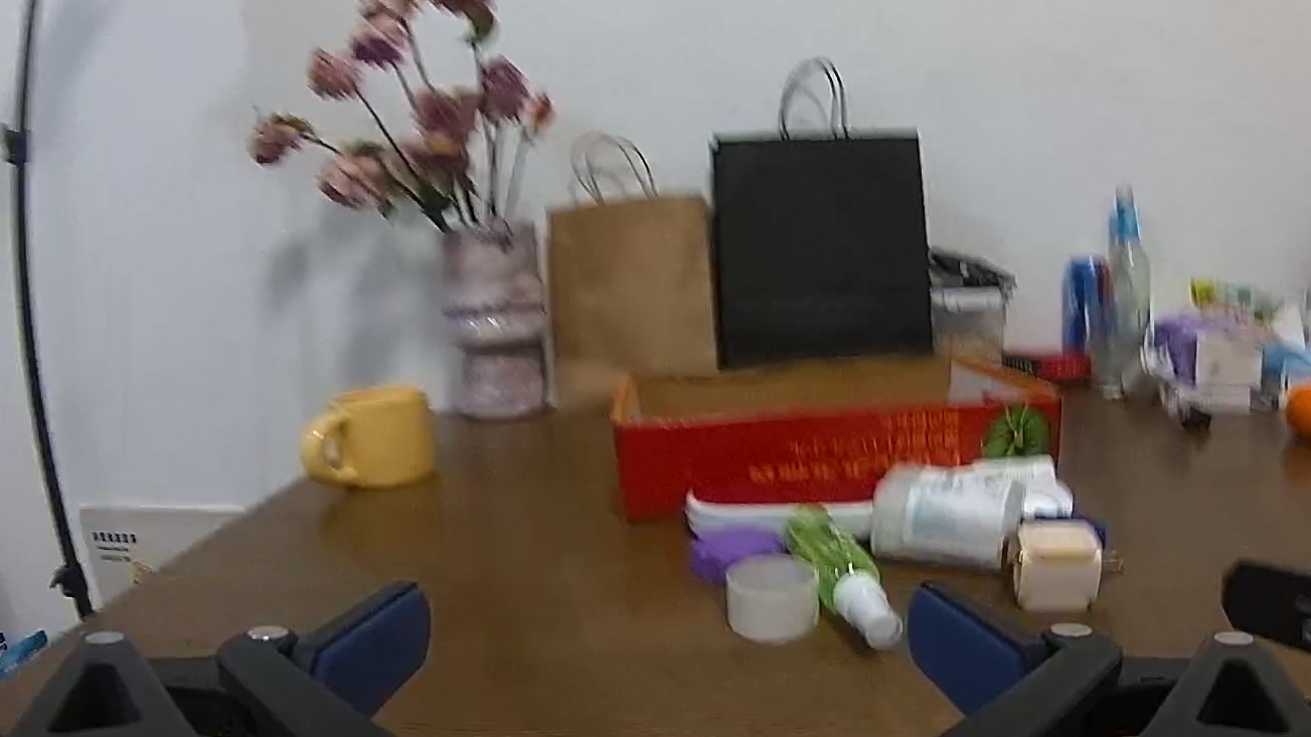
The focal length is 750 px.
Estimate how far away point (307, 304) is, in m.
1.014
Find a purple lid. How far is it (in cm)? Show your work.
Location: (727, 540)
Endpoints: (691, 566), (779, 538)
Size in pixels = sqrt((779 - 691)^2 + (566 - 538)^2) = 92 px
Physical size: about 5.3 cm
Depth = focal length * physical size / size in pixels = 750 * 5.3 / 92 = 43.2 cm
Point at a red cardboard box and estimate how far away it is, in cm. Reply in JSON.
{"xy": [806, 431], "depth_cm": 50.3}
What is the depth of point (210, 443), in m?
1.060
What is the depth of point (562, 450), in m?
0.731
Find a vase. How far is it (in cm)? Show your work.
Location: (493, 305)
Endpoints: (449, 327), (547, 316)
Size in pixels = sqrt((547 - 449)^2 + (327 - 316)^2) = 99 px
Physical size: about 12.3 cm
Depth = focal length * physical size / size in pixels = 750 * 12.3 / 99 = 93.2 cm
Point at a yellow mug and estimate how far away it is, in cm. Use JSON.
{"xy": [375, 435], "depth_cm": 62.9}
